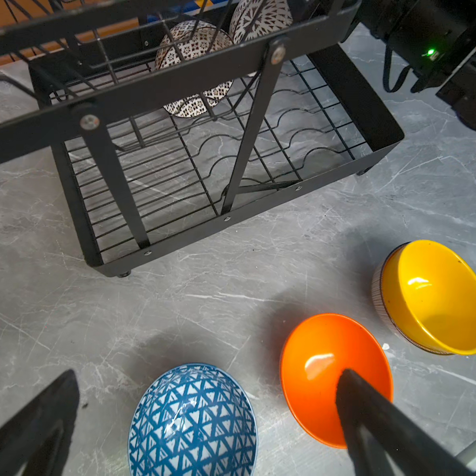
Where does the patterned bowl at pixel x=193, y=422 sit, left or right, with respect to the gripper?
Left.
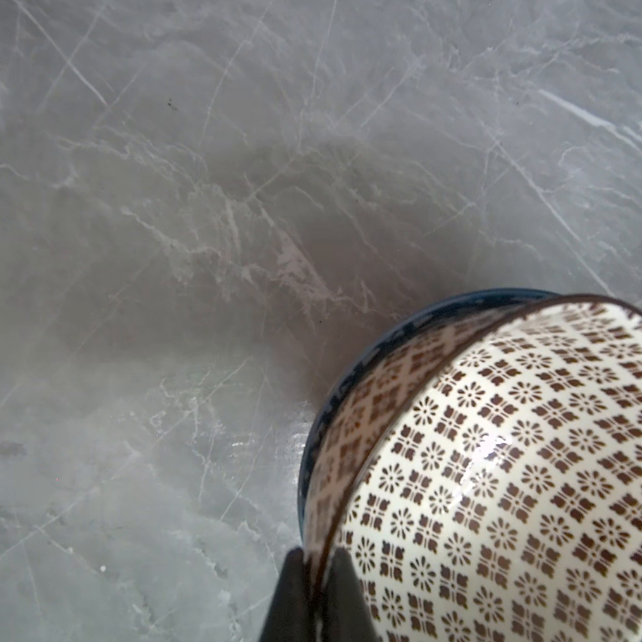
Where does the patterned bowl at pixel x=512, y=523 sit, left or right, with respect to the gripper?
Right.
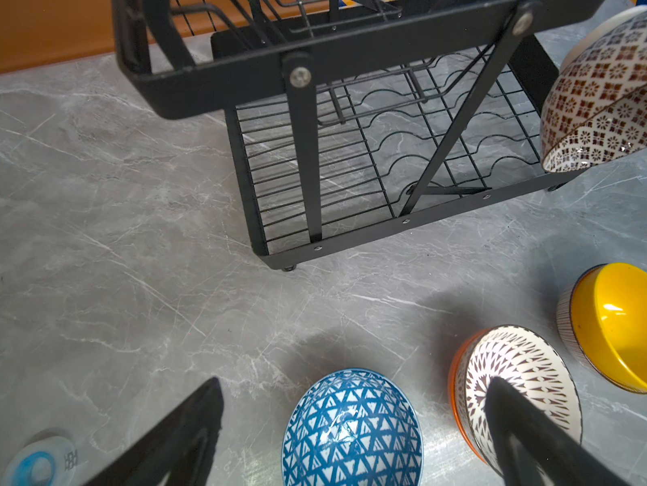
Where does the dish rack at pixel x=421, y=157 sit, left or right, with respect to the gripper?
Right.
